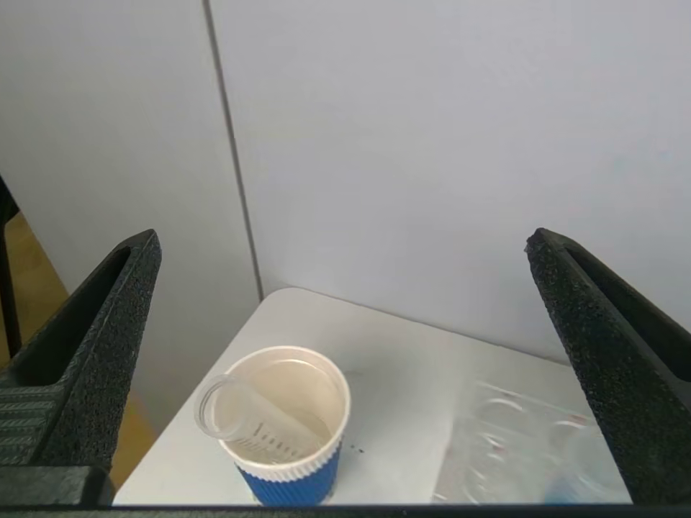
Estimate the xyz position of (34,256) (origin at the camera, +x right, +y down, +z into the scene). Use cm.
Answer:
(-125.2, -1.0, 176.8)

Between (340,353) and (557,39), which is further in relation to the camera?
(340,353)

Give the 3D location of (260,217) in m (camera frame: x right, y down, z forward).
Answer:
(-0.085, -0.041, 0.456)

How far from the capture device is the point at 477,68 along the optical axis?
0.946 feet

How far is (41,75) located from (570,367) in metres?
0.57

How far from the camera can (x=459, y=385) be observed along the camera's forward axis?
394 mm

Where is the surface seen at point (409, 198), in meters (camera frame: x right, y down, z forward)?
(0.050, -0.048, 0.369)

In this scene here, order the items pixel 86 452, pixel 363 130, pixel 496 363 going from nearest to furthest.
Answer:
pixel 86 452 < pixel 363 130 < pixel 496 363

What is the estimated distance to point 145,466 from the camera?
1.138 ft

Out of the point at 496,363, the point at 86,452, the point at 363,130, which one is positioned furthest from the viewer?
the point at 496,363

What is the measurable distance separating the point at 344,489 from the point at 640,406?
0.960ft

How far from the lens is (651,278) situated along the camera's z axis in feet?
1.09

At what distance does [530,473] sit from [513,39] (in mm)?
285

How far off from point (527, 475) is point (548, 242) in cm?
27.8

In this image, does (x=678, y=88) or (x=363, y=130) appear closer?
(x=678, y=88)

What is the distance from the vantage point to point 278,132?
14.85 inches

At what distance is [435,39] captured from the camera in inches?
11.27

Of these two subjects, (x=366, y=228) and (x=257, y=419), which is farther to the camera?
(x=366, y=228)

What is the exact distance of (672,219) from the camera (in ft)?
1.00

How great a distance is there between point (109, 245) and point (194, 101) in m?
0.33

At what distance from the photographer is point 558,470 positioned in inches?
13.16

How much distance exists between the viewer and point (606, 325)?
0.302 ft

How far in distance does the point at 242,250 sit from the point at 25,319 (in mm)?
1450
